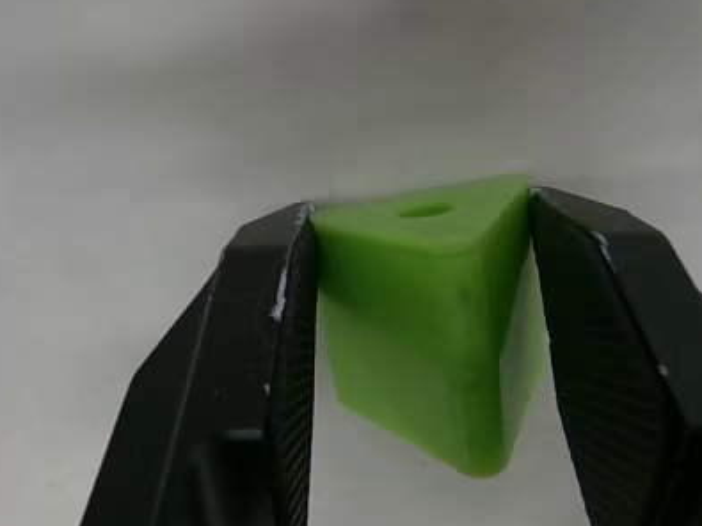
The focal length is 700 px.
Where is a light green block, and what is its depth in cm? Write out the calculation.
Pixel: (430, 311)
Endpoints: (416, 194), (449, 464)
Size in pixels = √((449 - 416)² + (464 - 194)²) = 272 px
Physical size ≈ 3.5 cm
Distance = focal length · physical size / size in pixels = 700 · 3.5 / 272 = 9.0 cm
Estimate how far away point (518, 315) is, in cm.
9.3
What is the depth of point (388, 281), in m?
0.086
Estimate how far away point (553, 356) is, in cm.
8.9
